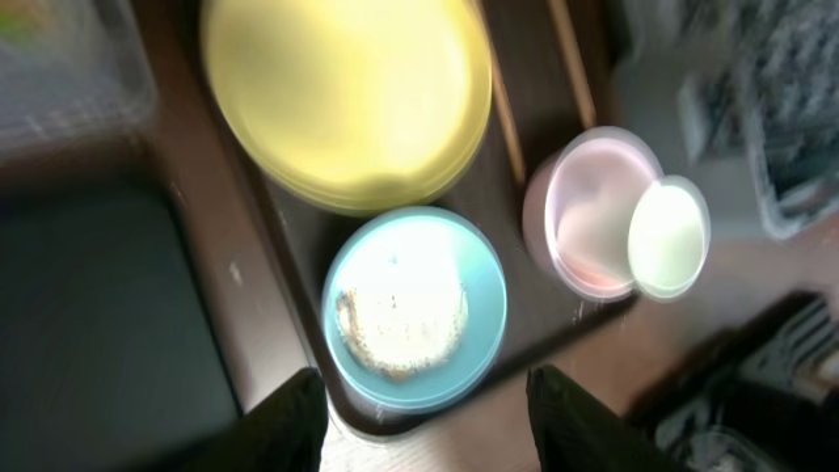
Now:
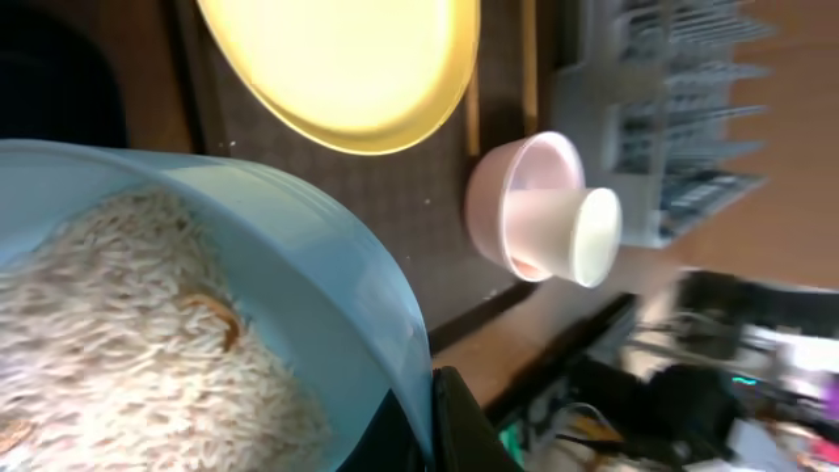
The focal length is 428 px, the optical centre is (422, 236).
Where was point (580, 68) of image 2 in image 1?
[636, 60]
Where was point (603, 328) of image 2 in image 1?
[768, 337]
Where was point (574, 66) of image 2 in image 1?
[630, 58]
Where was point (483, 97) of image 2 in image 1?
[521, 120]
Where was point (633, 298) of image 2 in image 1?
[814, 298]
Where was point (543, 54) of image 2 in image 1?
[594, 56]
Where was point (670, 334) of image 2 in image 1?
out of view
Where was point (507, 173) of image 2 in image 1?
[548, 191]
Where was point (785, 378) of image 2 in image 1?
out of view
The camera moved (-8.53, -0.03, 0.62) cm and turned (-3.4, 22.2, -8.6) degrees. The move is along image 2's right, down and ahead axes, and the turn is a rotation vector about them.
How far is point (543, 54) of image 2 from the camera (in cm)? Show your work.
Same point in image 1: (594, 56)
Lens distortion: small
Corrected for the turn = (594, 56) rotated by (3.4, -22.2, 8.6) degrees = (447, 56)
Shift in x = 447 - 543 = -96 px
Pixels from centre = 447 - 422 = 25 px
Depth = (focal length * move right - pixels from centre * move ahead) / shift = (428 * (-8.53) - 25 * 0.62) / (-96) = (-3650.84 - 15.5) / (-96) = -3666.34 / (-96) = 38.2 cm
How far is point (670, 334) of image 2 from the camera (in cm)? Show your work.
Same point in image 1: out of view, so can't triangulate
Estimated depth ≈ 299.0 cm
